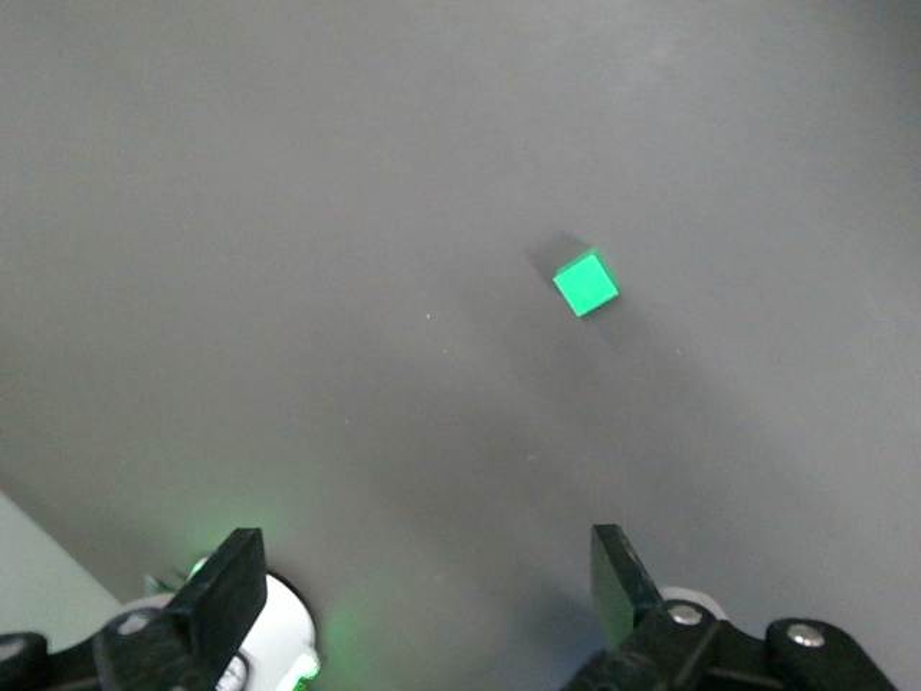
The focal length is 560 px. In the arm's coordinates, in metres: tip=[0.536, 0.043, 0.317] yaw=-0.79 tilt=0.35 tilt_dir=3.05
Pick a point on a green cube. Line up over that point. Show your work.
Green cube: at (586, 281)
Going straight down, the gripper lands at: (555, 310)
Error right in the image: about 0.025 m
Error up in the image: about 0.030 m
Image right, in the arm's axes = (cos(yaw), sin(yaw)) = (cos(-0.79), sin(-0.79)) = (0.704, -0.710)
Image up, in the arm's axes = (-sin(yaw), cos(yaw)) = (0.710, 0.704)
Move = error right * image right + error up * image up = 0.025 * (0.704, -0.710) + 0.030 * (0.710, 0.704) = (0.039, 0.003) m
New position = tip + move = (0.536, 0.043) + (0.039, 0.003) = (0.575, 0.046) m
Length of the move = sqrt(0.039^2 + 0.003^2) = 0.039 m
Lined up before moving (within 0.02 m)? 0.039 >= 0.02, so no
